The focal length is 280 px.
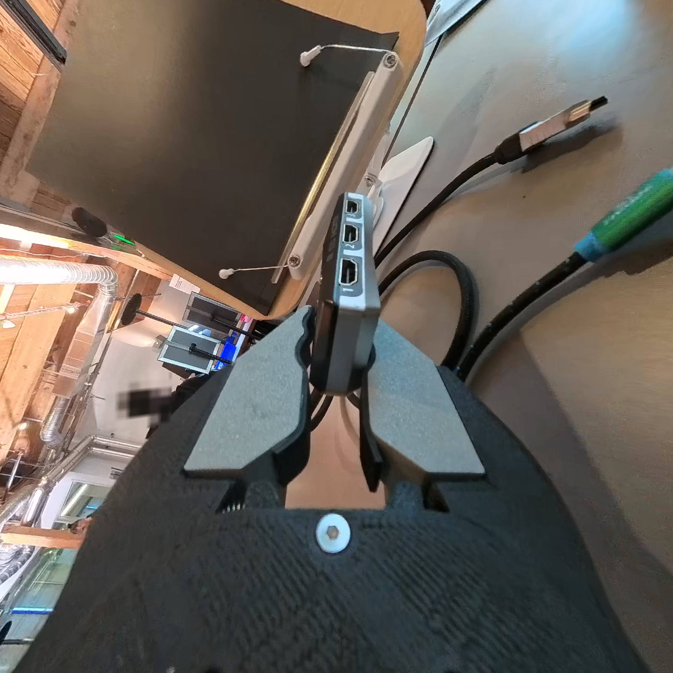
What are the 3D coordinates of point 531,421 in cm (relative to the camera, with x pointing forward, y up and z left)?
(12.0, -3.6, -8.3)

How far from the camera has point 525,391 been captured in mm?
127

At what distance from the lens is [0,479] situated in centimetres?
452.7

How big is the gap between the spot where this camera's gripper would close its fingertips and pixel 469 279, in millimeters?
92

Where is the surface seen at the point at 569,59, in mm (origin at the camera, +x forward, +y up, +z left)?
(184, 181, -152)

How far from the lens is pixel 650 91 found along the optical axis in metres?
0.13

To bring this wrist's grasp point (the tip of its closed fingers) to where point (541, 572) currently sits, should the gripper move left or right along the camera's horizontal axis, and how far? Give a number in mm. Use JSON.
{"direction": "right", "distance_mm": 35}

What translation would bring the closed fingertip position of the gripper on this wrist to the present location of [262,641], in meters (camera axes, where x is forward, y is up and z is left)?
(-0.114, -0.057, 0.010)

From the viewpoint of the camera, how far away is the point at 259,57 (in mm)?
291

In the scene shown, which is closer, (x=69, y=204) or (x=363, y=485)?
(x=363, y=485)

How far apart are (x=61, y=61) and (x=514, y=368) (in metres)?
4.26

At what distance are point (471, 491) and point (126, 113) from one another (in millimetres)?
510

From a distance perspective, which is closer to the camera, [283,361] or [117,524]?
[117,524]

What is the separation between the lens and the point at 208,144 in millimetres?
311

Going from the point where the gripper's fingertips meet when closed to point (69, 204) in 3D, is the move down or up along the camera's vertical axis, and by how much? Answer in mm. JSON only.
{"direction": "up", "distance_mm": 1868}

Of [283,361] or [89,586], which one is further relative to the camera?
[283,361]

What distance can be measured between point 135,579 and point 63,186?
0.53m

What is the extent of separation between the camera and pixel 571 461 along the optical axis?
10.3 cm

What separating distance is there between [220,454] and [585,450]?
4.79 inches

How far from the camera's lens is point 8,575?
180.20 inches

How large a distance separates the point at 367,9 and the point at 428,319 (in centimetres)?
30.0

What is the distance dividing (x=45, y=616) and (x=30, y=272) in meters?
5.69

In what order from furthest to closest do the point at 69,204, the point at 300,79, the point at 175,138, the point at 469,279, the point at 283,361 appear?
1. the point at 69,204
2. the point at 175,138
3. the point at 300,79
4. the point at 469,279
5. the point at 283,361

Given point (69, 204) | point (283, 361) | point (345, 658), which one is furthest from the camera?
point (69, 204)

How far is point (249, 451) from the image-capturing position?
0.07m

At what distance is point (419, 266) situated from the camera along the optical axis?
25.0cm

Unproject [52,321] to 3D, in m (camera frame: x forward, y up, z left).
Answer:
(4.208, 0.222, 4.234)
